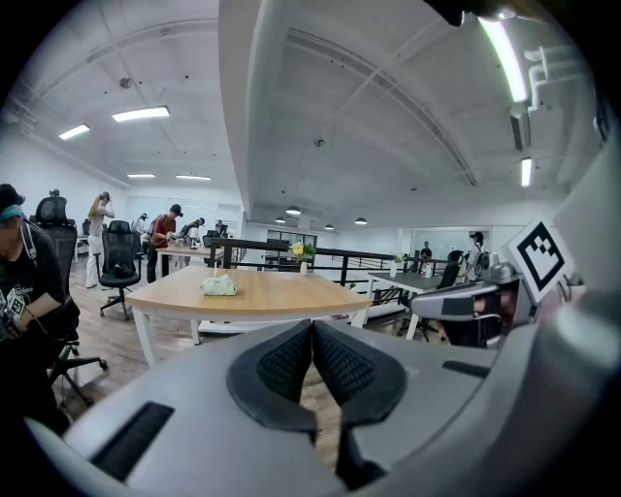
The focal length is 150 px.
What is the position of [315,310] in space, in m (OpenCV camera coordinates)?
(0.029, 0.293, 0.661)

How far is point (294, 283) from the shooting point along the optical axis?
3.347 feet

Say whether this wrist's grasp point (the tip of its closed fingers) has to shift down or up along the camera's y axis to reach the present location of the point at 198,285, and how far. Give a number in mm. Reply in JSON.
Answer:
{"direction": "down", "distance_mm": 155}

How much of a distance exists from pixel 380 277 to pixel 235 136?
2453 millimetres

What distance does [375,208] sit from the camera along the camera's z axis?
6.527m

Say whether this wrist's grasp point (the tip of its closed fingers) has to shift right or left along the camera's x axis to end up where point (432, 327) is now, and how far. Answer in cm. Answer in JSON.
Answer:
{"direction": "right", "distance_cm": 175.9}

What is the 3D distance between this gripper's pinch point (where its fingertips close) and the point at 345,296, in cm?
79.7

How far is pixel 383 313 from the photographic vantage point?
7.225 ft

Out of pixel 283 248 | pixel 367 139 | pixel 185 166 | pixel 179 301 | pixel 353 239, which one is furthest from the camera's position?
pixel 353 239

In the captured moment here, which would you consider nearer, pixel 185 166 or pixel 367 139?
pixel 367 139

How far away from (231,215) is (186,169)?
2.689m

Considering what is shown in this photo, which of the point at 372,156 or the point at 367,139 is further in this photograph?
the point at 372,156

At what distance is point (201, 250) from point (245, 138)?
1.893 meters

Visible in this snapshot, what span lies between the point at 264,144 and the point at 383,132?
286.1 cm

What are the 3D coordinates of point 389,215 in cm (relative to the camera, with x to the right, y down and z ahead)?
(385.3, -160.3, 649.0)

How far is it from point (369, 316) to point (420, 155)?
4.045m

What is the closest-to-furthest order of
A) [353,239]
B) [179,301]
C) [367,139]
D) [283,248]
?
[179,301] < [283,248] < [367,139] < [353,239]

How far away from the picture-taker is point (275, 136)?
295.6cm

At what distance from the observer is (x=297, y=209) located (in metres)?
4.937

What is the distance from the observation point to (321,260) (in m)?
8.040

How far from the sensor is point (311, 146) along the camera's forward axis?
327.5cm

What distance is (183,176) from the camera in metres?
3.688

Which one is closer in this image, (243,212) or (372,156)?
(372,156)

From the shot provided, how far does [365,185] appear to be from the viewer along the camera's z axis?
4.984 metres

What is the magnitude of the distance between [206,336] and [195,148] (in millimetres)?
5240

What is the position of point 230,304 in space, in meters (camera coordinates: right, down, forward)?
(-0.334, 0.238, 0.554)

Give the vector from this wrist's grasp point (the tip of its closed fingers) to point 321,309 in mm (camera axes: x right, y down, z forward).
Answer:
(49, 239, 560)
